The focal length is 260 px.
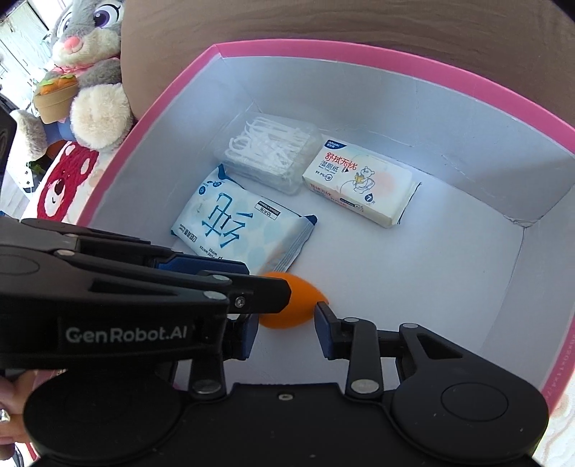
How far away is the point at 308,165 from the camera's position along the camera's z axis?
0.21m

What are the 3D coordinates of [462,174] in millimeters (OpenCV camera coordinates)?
(127, -53, 155)

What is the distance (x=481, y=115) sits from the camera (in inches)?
3.89

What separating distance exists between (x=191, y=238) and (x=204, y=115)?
112 mm

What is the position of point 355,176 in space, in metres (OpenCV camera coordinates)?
(0.052, -0.054, 0.186)

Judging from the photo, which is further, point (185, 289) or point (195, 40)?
point (195, 40)

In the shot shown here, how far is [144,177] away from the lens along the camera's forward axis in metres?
0.20

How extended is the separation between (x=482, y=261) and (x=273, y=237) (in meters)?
0.16

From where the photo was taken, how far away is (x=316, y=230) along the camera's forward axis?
0.676 feet

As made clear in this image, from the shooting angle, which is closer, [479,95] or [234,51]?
[479,95]

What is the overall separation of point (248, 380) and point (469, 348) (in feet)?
0.55

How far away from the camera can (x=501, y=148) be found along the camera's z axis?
106 millimetres

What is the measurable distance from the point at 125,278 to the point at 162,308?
0.056ft

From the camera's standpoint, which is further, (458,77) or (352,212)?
(352,212)

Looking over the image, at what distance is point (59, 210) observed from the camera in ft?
1.27

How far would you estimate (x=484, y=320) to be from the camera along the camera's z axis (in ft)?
0.46

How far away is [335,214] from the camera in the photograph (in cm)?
20.4

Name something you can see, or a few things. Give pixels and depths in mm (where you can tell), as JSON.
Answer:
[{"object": "plush rabbit", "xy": [90, 54]}, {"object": "pink-rimmed white box", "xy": [395, 54], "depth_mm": 104}, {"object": "orange egg-shaped sponge", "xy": [302, 305], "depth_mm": 159}, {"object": "small white tissue pack", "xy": [359, 187], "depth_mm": 183}]
